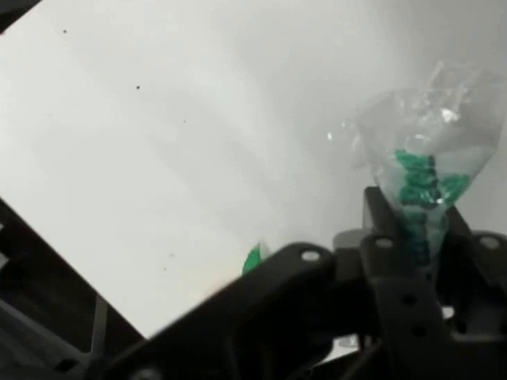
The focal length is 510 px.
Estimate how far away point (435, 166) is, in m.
0.136
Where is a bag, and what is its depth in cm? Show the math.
Location: (432, 131)
Edge pixels: (383, 194), (500, 103)
Span in the image = √((500 − 383)² + (194 − 103)²) = 148 px
True span ≈ 4.3 cm
Depth = focal length × true span / span in the image = 510 × 4.3 / 148 = 14.8 cm
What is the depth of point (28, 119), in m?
0.293
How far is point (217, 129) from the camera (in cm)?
28.8
